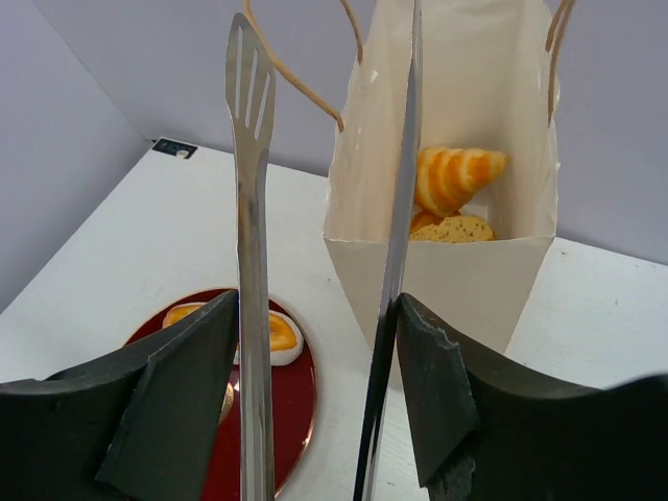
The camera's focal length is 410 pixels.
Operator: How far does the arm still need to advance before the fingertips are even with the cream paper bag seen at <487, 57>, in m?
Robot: 0.312 m ahead.
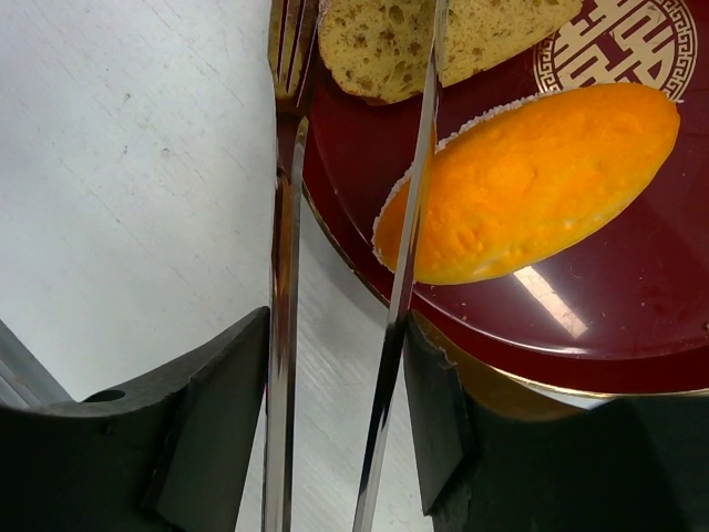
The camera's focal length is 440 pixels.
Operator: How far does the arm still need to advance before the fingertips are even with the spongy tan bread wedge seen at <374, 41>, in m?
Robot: 0.095 m ahead.
